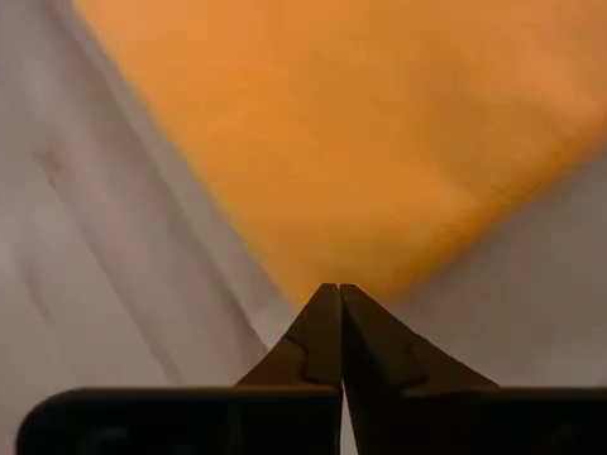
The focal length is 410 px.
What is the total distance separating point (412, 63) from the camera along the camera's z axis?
0.368ft

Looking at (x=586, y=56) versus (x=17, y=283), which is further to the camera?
(x=17, y=283)

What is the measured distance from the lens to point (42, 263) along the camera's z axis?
180 mm

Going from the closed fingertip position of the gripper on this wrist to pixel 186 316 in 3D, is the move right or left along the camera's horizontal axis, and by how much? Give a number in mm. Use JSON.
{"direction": "left", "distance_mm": 54}

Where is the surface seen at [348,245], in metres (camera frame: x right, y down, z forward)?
(0.013, 0.006, 0.123)

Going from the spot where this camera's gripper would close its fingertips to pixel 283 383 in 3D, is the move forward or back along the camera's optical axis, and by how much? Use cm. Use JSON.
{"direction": "back", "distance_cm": 5.0}

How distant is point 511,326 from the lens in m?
0.108

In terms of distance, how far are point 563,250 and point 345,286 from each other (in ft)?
0.181

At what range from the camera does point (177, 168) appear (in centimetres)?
14.7

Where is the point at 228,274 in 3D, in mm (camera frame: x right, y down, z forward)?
(-26, 16, 142)

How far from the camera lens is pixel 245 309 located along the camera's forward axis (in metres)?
0.140

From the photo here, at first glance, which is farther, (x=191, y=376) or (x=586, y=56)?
(x=191, y=376)

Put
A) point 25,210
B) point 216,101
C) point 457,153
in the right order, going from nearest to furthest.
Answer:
1. point 457,153
2. point 216,101
3. point 25,210

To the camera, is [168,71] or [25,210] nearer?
[168,71]

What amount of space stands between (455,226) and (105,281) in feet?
0.442

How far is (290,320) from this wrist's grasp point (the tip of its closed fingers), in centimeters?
3.2

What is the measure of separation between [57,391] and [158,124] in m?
0.129

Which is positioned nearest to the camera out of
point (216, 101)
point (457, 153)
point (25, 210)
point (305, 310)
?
point (305, 310)

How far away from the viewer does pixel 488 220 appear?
0.352 ft

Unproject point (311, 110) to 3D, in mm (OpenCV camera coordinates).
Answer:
(3, -35, 125)

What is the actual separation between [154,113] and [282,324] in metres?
0.088

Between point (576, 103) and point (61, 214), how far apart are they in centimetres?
18.5

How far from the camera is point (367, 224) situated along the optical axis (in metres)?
0.120

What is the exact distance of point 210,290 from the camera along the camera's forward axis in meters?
0.145

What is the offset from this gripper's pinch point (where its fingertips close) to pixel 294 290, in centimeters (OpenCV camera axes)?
(-1.4, 0.1, 2.2)

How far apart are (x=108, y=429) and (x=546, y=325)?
0.346 ft

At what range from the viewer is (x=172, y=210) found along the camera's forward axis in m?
0.149
